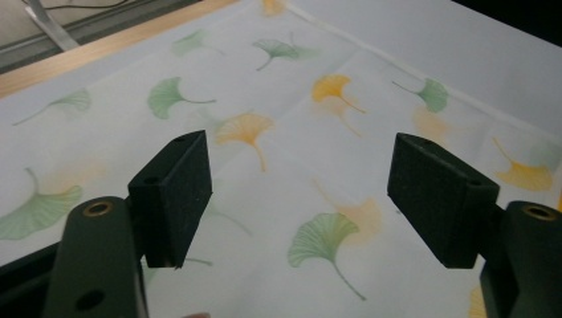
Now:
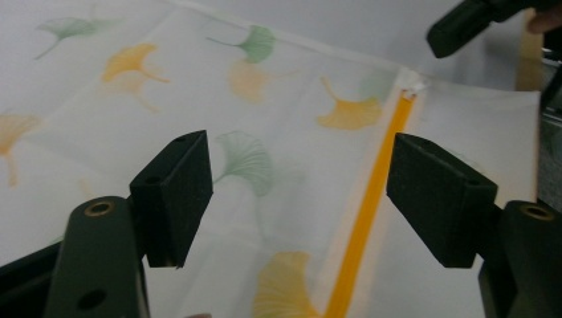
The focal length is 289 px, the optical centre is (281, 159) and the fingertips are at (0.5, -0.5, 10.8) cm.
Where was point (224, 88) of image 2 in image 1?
[413, 128]
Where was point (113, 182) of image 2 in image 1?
[337, 185]
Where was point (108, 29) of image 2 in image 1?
[308, 56]
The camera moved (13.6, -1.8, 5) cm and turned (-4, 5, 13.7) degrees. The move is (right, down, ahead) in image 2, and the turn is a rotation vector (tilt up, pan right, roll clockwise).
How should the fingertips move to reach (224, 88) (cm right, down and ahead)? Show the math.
Match in image 1: (413, 128)
Lens distortion: small
With the camera's turn undone = (413, 128) rotated by (4, -5, -13.7) degrees = (372, 82)
Disparity in x = 372 - 224 = 148 px
Pixels from centre = 372 - 281 = 91 px
Depth = (focal length × move right - pixels from centre × move ahead) / disparity = (289 × 13.6 - 91 × 5) / 148 = (3930.4 - 455) / 148 = 3475.4 / 148 = 23.5 cm
Right of the camera = (x - centre x) × depth / focal length = (224 - 281) × 23.5 / 289 = -4.6 cm
Down from the camera = (y - centre y) × depth / focal length = (88 - 159) × 23.5 / 289 = -5.8 cm
Offset = (right, down, depth) - fingertips = (-4.6, -5.8, 23.5) - (0.5, -0.5, 10.8) = (-5.1, -5.3, 12.7) cm
Between the fingers? no
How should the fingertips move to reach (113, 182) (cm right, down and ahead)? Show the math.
Match in image 1: (337, 185)
Lens distortion: small
With the camera's turn undone = (337, 185) rotated by (4, -5, -13.7) degrees = (313, 154)
Disparity in x = 313 - 113 = 200 px
Pixels from centre = 313 - 281 = 32 px
Depth = (focal length × move right - pixels from centre × move ahead) / disparity = (289 × 13.6 - 32 × 5) / 200 = (3930.4 - 160) / 200 = 3770.4 / 200 = 18.9 cm
Right of the camera = (x - centre x) × depth / focal length = (113 - 281) × 18.9 / 289 = -11.0 cm
Down from the camera = (y - centre y) × depth / focal length = (182 - 159) × 18.9 / 289 = 1.5 cm
Offset = (right, down, depth) - fingertips = (-11.0, 1.5, 18.9) - (0.5, -0.5, 10.8) = (-11.5, 2.0, 8.1) cm
Between the fingers? no
